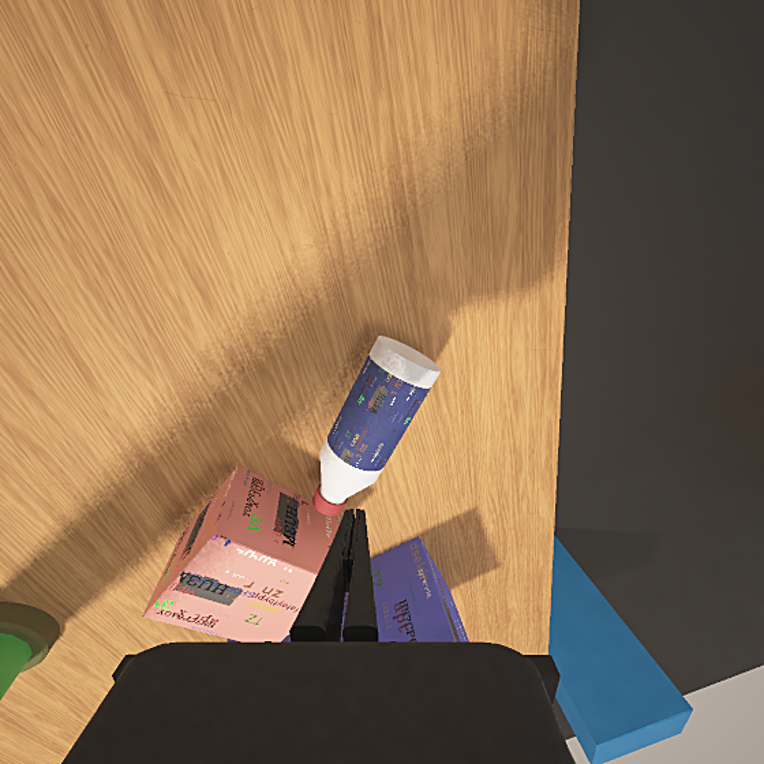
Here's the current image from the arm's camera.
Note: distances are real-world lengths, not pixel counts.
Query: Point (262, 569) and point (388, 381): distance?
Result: About 17.9 centimeters.
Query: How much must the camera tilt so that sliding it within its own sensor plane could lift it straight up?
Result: About 64 degrees.
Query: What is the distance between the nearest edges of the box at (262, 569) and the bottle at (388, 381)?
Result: About 2.4 centimeters.
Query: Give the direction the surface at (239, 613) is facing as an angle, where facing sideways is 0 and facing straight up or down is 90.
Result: About 90 degrees.
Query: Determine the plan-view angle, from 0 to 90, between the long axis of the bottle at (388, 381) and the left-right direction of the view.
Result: About 63 degrees.
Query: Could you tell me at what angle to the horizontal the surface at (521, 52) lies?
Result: About 0 degrees.
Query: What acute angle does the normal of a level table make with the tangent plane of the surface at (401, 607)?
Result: About 0 degrees.
